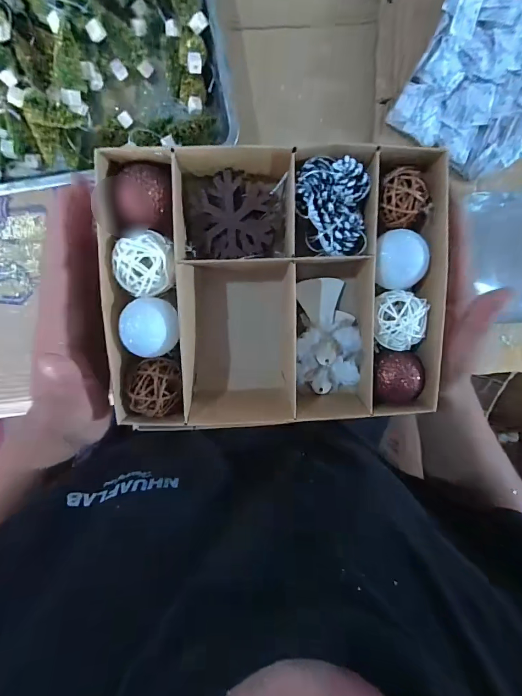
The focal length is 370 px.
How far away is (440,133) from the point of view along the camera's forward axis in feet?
1.64

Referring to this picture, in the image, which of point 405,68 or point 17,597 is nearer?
point 17,597

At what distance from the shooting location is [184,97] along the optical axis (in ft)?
1.58

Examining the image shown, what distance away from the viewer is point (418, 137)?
503 mm

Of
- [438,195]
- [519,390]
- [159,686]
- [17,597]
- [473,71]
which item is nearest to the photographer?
[159,686]

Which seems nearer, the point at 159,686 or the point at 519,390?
the point at 159,686

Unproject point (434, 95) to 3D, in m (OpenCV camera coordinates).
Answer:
(0.227, -0.330, 0.486)

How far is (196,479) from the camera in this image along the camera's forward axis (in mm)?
267

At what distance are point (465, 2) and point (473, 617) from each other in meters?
0.64

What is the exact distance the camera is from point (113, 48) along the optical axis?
457mm

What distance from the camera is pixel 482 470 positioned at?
310 mm

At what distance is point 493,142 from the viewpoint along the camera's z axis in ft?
1.64

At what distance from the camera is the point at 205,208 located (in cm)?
23.6

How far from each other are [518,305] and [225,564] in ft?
1.89

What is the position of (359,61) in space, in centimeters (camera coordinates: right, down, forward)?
(13.5, -39.5, 51.2)

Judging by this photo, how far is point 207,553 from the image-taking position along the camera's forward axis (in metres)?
0.20

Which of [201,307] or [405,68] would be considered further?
[405,68]

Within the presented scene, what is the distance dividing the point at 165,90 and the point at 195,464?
485 millimetres

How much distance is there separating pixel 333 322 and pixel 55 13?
458 millimetres

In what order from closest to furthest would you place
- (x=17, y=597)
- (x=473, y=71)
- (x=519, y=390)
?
(x=17, y=597), (x=473, y=71), (x=519, y=390)

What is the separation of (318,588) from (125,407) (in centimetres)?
15.5

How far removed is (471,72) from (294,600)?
24.41 inches

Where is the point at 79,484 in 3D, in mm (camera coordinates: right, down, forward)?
(-132, 99, 271)
